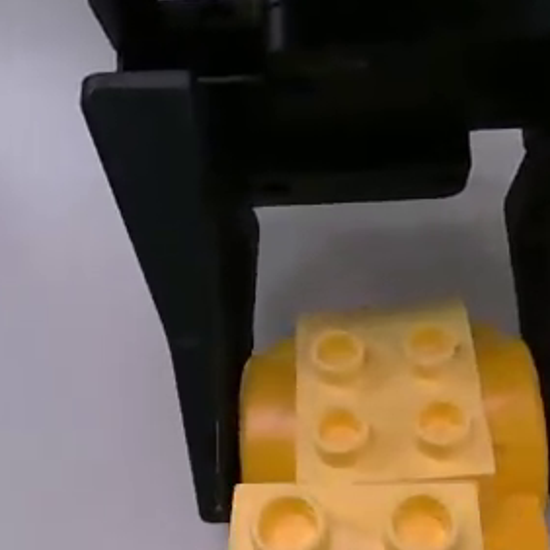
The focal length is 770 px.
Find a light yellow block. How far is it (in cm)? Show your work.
Location: (389, 398)
Edges: (298, 401), (481, 388)
Apparent span = sqrt((481 - 298)^2 + (401 - 388)^2) = 183 px
Actual span: about 3.2 cm
Distance from the camera = focal length * actual span / apparent span = 770 * 3.2 / 183 = 13.5 cm
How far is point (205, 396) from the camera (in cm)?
13.6
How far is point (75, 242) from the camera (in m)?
0.221
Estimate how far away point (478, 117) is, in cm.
14.9
